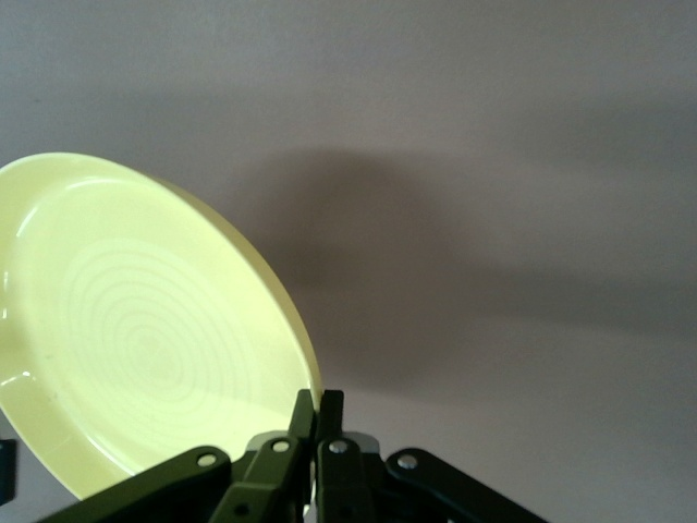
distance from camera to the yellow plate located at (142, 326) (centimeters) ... 18.7
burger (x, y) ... not in the image
